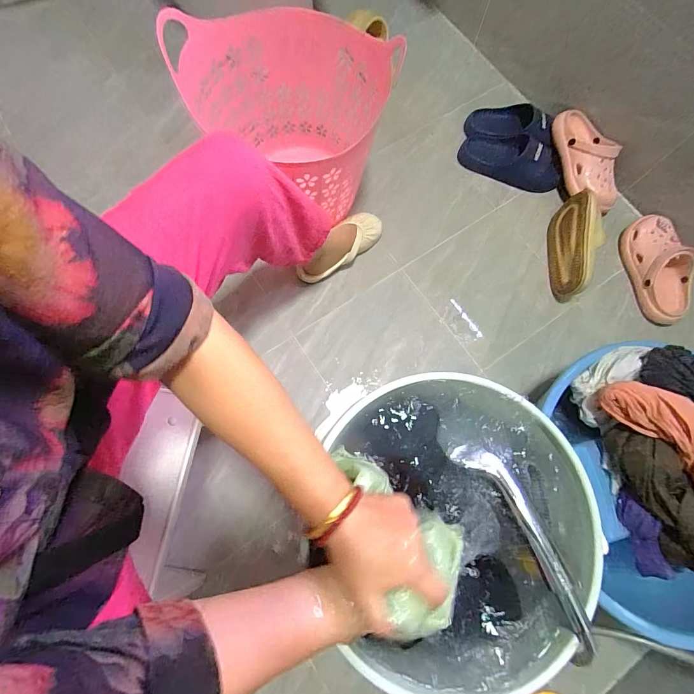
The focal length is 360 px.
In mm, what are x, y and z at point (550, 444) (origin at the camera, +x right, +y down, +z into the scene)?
(257, 124, 451)

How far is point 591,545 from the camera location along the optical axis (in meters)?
0.420

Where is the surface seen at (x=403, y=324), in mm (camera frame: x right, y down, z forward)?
(134, -53, 840)

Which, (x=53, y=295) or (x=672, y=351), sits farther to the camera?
(x=672, y=351)

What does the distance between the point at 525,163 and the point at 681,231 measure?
16.86 inches

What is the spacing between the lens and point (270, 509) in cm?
70.9

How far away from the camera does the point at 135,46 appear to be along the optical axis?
3.542ft

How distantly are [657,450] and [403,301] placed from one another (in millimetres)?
537

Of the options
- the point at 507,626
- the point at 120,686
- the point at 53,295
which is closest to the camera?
the point at 53,295

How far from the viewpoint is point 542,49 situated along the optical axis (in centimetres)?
101.5

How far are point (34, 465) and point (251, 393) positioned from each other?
0.452 feet

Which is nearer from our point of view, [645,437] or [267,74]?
[645,437]

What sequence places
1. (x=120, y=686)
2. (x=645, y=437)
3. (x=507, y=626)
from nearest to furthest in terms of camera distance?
(x=120, y=686) → (x=507, y=626) → (x=645, y=437)

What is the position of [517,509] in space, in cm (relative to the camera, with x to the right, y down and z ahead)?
(20.4, 19.4, 42.7)

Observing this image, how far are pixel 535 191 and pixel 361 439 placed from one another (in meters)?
0.902

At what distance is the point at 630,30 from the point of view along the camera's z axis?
811 mm

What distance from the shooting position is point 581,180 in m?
0.913

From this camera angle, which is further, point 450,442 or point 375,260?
point 375,260

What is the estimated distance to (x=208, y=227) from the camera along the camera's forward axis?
0.406 meters

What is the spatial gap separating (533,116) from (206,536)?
4.298 feet

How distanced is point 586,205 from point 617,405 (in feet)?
1.695

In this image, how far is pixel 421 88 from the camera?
1.052 meters

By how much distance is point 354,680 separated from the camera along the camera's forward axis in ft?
2.180
